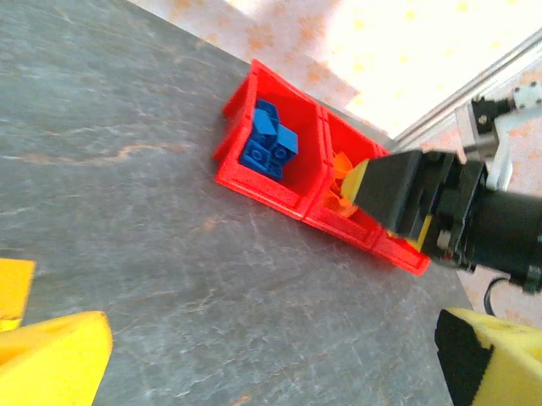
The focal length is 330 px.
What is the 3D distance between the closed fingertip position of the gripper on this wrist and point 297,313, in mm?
291

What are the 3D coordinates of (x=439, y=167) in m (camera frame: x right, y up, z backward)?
(0.116, 0.024, -0.224)

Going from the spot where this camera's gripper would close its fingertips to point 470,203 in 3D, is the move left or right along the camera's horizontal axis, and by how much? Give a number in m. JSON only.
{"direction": "right", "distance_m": 0.127}

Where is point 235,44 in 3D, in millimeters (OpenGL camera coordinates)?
(-54, 280, -582)

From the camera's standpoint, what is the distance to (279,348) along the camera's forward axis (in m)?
0.332

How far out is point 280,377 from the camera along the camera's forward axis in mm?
317

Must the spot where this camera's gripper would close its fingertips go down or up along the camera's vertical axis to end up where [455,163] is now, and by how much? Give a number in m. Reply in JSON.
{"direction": "up", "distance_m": 0.061}

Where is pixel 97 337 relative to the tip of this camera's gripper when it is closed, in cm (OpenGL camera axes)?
(-4.8, -0.2, 0.3)

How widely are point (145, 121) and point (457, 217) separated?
0.324 meters

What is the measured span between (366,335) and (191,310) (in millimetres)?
236

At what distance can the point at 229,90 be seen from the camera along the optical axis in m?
0.509

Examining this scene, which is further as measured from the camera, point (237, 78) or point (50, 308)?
point (237, 78)

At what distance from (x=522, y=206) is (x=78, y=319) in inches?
9.78

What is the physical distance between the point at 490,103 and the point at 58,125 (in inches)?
14.34

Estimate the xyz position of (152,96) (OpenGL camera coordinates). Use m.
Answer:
(-0.138, 0.130, -0.403)

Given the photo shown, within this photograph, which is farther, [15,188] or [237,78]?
[237,78]

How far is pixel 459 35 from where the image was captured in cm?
64.5

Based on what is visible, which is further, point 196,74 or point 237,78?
point 237,78

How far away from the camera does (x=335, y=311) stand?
1.329 ft

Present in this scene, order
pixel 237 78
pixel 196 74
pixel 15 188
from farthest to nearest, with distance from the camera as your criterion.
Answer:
pixel 237 78 → pixel 196 74 → pixel 15 188

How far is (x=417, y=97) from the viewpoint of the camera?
775 mm

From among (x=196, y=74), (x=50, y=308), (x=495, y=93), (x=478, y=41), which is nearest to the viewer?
(x=50, y=308)

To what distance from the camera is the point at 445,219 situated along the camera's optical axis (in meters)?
0.217

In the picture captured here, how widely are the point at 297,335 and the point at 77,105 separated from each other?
1.078ft

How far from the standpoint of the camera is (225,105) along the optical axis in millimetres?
462

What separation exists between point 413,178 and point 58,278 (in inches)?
10.53

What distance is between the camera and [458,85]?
2.484 ft
